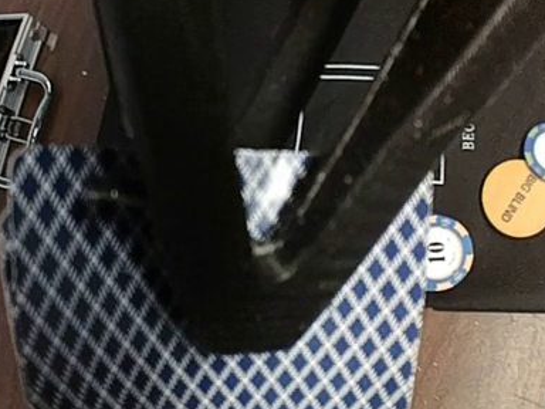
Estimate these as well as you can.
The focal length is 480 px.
**Question:** How much extra distance from the camera does the spot at pixel (320, 125) have compared with the spot at pixel (386, 288)?
**Answer:** 9.6 inches.

**Question:** Where along the depth axis is the spot at pixel (386, 198), counting from the camera?
**Answer:** 2.2 inches.

**Question:** I need the actual distance from the spot at pixel (386, 198) to the spot at pixel (469, 161), not the on-screen one.
**Answer:** 10.0 inches.

**Question:** In the actual world, the spot at pixel (320, 125) is how far from the spot at pixel (507, 158)?
**Answer:** 4.9 inches.

**Question:** Can you tell how far the spot at pixel (535, 166) is from the camera?
**Answer:** 10.5 inches.

**Question:** How far into the scene is the spot at pixel (469, 161), counting from the camera?
**Answer:** 11.1 inches.

**Question:** Depth of the spot at pixel (507, 158) from the viewer?
**Answer:** 10.8 inches.

**Question:** In three-dimensional space, how far apart are the spot at pixel (31, 90) and the spot at pixel (535, 166)?
**Answer:** 16.0 inches.

